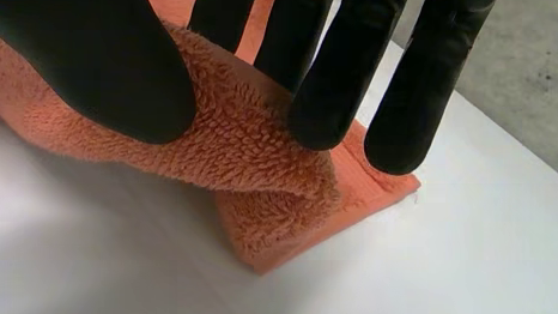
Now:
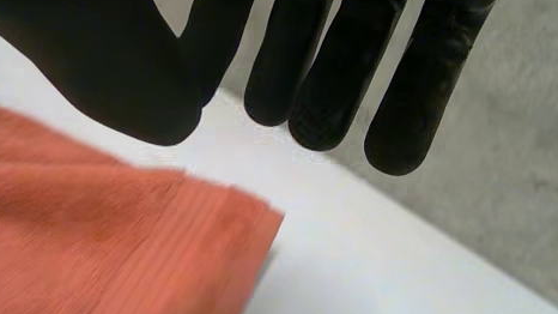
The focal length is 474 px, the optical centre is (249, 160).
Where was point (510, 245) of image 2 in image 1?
out of view
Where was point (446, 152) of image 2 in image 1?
out of view
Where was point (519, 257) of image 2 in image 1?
out of view
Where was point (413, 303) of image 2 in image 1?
out of view
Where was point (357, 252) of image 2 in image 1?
[533, 214]
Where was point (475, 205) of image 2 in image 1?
out of view
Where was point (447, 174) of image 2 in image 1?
out of view
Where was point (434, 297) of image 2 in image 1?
out of view
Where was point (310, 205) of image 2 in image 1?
[486, 161]
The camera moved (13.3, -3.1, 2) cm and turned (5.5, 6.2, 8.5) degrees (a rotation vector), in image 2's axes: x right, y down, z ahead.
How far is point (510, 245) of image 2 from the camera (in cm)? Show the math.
In image 1: out of view, so can't triangulate
Depth by eye ≈ 53.2 cm
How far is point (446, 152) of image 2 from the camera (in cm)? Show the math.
In image 1: out of view, so can't triangulate
Depth by eye ≈ 54.6 cm
